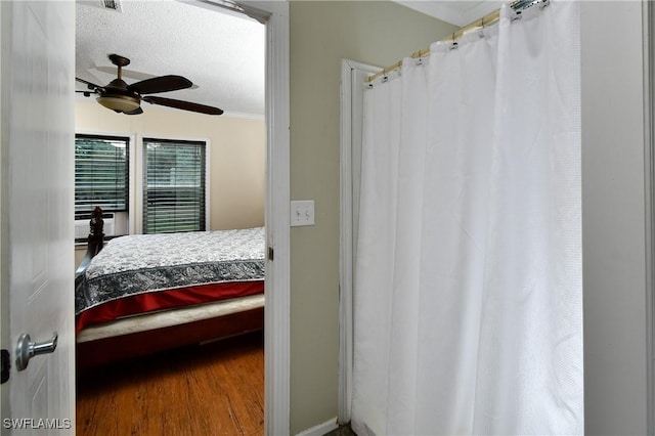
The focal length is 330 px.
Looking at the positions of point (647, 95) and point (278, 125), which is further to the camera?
point (278, 125)

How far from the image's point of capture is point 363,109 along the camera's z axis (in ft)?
5.42

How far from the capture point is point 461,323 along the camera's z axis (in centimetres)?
113

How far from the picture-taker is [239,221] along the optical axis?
5184 millimetres

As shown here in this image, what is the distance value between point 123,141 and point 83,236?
52.5 inches

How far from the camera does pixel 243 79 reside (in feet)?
11.3

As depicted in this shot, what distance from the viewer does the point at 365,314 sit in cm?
161

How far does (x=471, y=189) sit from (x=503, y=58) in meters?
0.39

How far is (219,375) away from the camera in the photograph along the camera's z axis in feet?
7.80

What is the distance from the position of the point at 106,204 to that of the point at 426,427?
15.2 ft

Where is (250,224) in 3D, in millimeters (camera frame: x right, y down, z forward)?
(-1238, 107, 5266)

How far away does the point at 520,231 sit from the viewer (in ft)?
3.11

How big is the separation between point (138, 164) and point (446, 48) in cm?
448

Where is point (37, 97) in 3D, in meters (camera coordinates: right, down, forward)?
(-0.67, -0.28, 0.76)

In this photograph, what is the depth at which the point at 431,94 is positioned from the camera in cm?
119

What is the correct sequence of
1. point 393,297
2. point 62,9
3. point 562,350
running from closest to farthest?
point 562,350 → point 62,9 → point 393,297

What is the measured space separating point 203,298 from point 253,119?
3.44 metres

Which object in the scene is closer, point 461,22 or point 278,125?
point 278,125

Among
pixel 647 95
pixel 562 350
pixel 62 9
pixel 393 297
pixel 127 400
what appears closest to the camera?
pixel 647 95

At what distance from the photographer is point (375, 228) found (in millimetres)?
1561

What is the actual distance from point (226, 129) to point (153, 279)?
3199 mm

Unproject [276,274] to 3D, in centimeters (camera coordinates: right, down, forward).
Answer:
(-22, 25, 146)

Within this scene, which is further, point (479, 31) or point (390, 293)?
point (390, 293)
